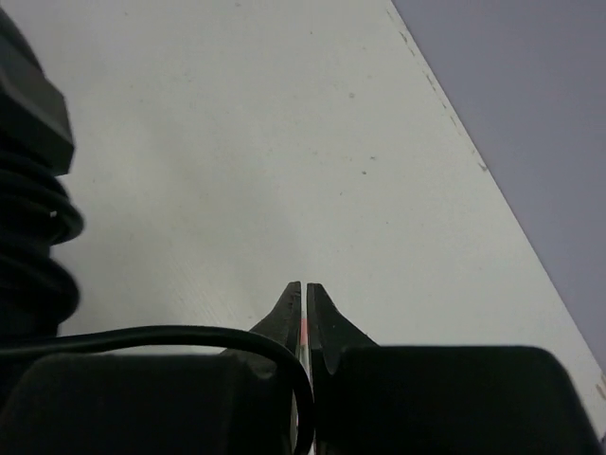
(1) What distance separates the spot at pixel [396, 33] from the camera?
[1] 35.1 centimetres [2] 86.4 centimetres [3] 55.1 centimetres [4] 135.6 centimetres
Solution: [3]
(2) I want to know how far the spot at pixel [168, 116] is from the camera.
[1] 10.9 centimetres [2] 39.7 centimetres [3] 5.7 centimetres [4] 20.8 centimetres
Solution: [2]
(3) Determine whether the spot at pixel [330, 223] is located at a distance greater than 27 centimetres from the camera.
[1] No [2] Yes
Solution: [2]
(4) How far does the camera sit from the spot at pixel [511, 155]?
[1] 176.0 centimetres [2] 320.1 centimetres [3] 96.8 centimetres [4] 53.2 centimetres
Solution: [4]
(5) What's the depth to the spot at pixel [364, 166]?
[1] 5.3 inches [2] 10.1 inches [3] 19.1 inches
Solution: [3]
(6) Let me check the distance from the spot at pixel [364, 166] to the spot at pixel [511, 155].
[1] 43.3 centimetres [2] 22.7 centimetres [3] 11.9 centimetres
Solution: [2]
